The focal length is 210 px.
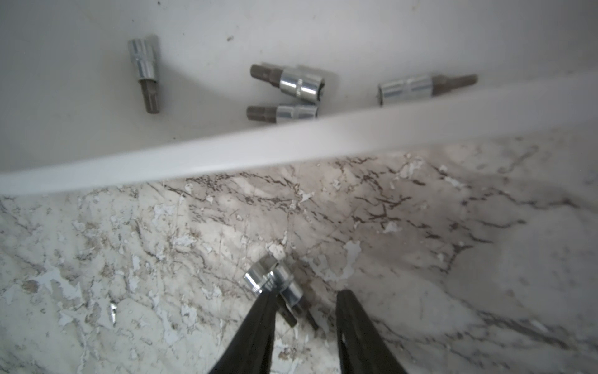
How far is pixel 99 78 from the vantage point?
0.409 ft

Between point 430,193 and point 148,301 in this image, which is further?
point 148,301

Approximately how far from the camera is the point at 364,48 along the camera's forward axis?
87 millimetres

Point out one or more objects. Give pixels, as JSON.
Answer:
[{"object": "storage box", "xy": [291, 138]}]

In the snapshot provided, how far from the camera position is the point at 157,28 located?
0.111 meters

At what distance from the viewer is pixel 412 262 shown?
91 mm

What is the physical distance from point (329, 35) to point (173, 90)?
8.3cm

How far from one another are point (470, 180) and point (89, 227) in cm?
21.3

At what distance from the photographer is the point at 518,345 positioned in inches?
3.27

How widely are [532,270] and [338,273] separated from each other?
74 millimetres

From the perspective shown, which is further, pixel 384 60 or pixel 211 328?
pixel 211 328

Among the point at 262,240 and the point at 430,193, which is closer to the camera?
the point at 430,193

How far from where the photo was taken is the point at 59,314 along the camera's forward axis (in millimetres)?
148

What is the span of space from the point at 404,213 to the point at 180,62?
129mm

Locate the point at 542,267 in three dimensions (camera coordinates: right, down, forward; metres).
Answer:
(0.092, 0.029, 0.080)

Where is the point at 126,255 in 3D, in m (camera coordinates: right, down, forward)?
(-0.108, 0.041, 0.129)

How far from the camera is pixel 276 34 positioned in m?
0.095

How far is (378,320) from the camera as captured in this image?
9.6 centimetres
